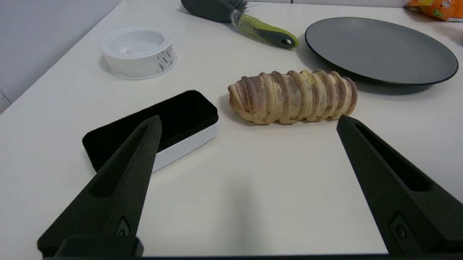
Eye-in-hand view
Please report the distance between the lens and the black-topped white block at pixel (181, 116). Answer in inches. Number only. 9.0
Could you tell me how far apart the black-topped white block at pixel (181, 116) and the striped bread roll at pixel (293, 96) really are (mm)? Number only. 119
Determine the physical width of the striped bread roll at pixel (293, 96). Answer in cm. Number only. 6.1
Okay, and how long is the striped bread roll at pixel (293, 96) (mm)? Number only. 144
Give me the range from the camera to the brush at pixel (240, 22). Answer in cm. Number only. 42.5
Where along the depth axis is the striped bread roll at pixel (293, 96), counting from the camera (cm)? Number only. 24.8
